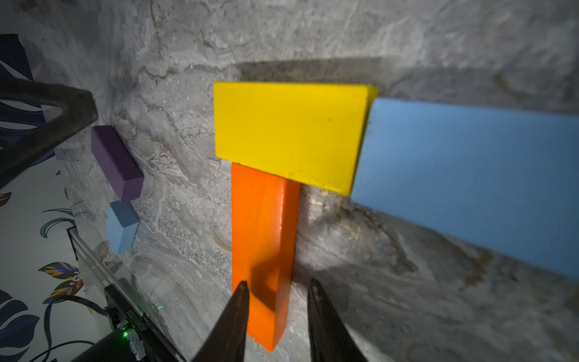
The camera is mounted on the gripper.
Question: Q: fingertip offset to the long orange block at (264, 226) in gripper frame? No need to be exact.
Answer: 0.01 metres to the left; 0.03 metres up; 0.01 metres forward

